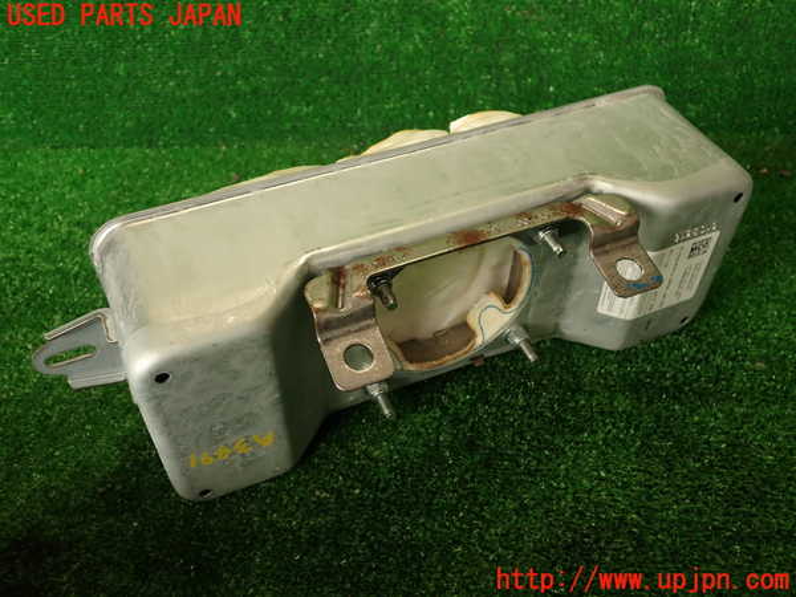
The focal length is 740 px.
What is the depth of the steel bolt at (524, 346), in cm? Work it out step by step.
Edges: (507, 329), (538, 360)
Actual span ≈ 2.6 cm
Apparent span = sqrt((538 - 507)^2 + (360 - 329)^2) = 44 px
Depth = focal length * actual span / apparent span = 740 * 2.6 / 44 = 43.7 cm
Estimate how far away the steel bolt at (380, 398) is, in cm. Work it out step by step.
Edges: (376, 383), (387, 419)
Actual span ≈ 2.2 cm
Apparent span = sqrt((387 - 376)^2 + (419 - 383)^2) = 38 px
Depth = focal length * actual span / apparent span = 740 * 2.2 / 38 = 42.8 cm
